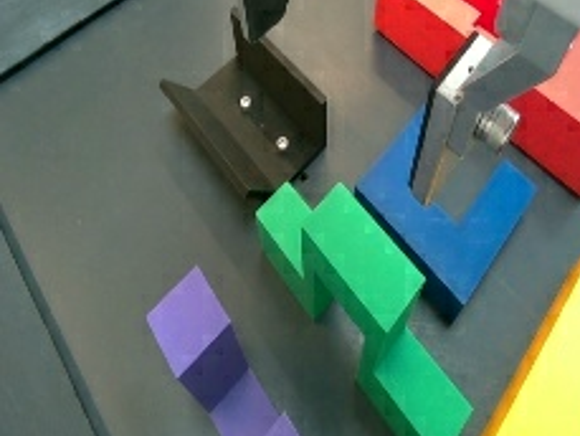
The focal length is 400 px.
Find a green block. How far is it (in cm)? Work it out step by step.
Location: (421, 406)
Edges: (388, 421), (447, 377)
Size in pixels = sqrt((447 - 388)^2 + (421 - 377)^2) = 74 px
Physical size ≈ 4.2 cm
Distance from the camera = focal length * physical size / size in pixels = 400 * 4.2 / 74 = 22.7 cm
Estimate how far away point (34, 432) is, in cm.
23.2
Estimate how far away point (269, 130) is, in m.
0.356
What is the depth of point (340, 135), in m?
0.359
